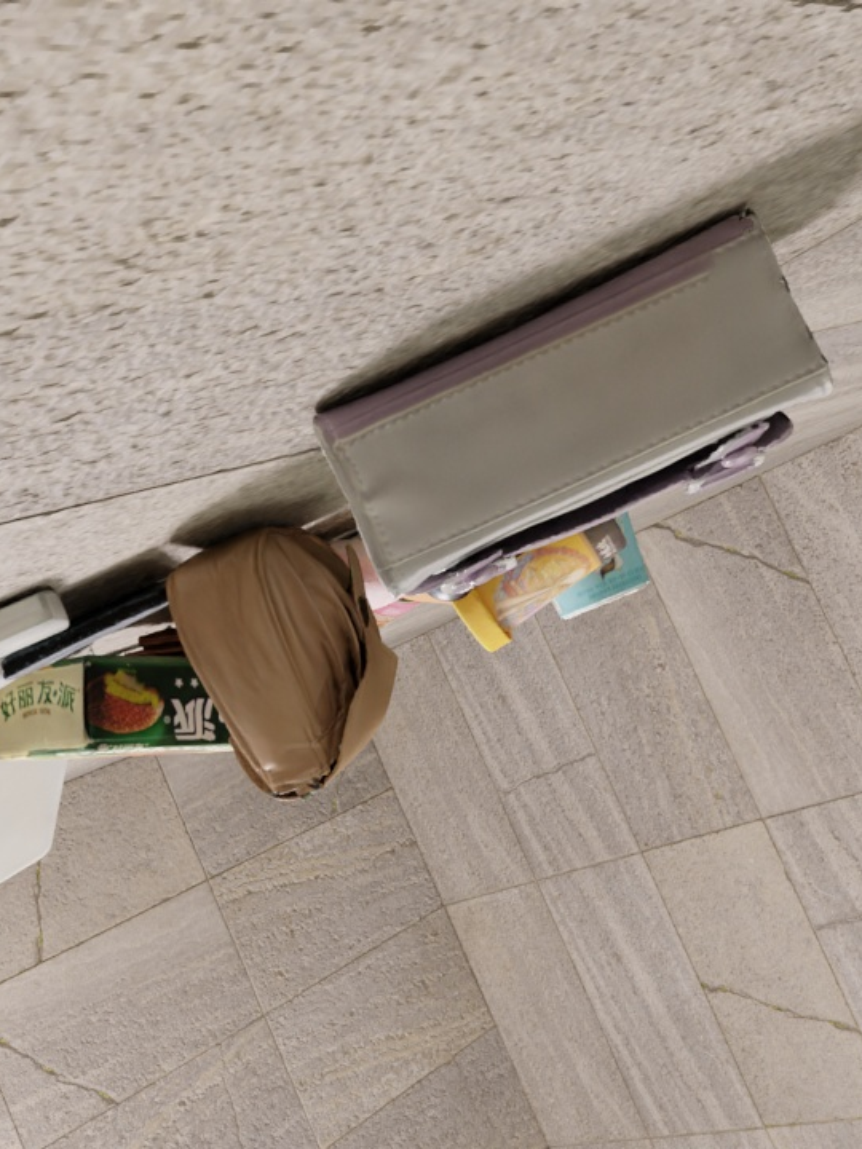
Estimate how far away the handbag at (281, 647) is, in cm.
84.3
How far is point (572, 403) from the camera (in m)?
0.60
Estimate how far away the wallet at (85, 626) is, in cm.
84.0
